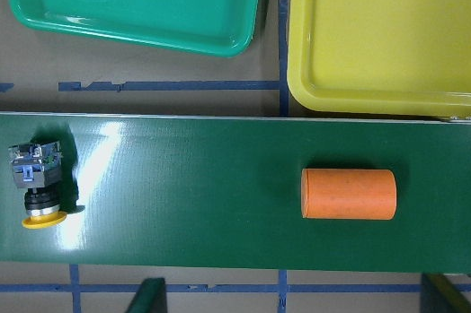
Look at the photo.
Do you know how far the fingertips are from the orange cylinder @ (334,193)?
About 220 mm from the orange cylinder @ (334,193).
